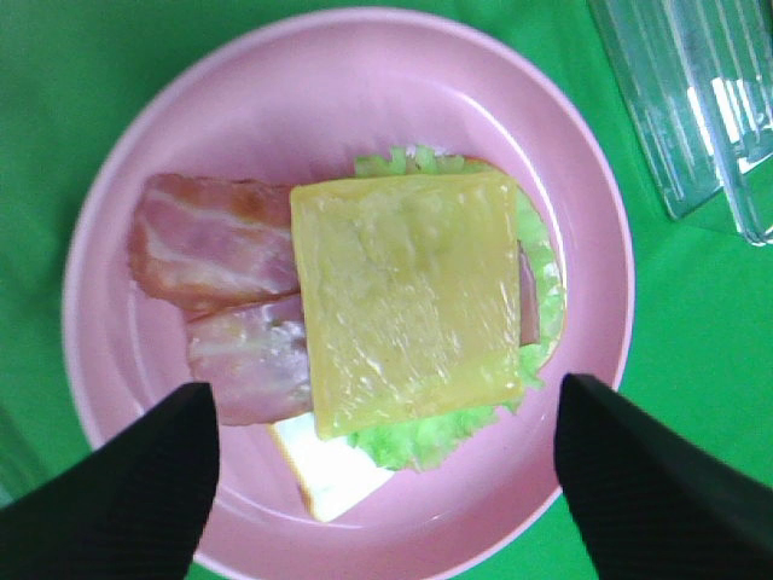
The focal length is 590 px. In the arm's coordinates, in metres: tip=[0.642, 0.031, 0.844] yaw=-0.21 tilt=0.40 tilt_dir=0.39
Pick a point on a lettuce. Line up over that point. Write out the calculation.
Lettuce: at (417, 444)
Where the gripper would land: (295, 322)
Offset right in the picture ≈ 0.048 m
Offset up in the picture ≈ -0.052 m
Picture right, in the arm's axes = (cos(yaw), sin(yaw)) = (cos(-0.21), sin(-0.21)) = (0.978, -0.208)
Picture up, in the arm's axes = (-sin(yaw), cos(yaw)) = (0.208, 0.978)
Move = offset right × picture right + offset up × picture up = 0.048 × (0.978, -0.208) + (-0.052) × (0.208, 0.978) = (0.036, -0.061) m
New position = tip + move = (0.642, 0.031) + (0.036, -0.061) = (0.678, -0.030) m
Length of the move = √(0.036² + (-0.061)²) = 0.071 m
Lined up to begin with (within 0.02 m)? 0.071 ≥ 0.02, so no
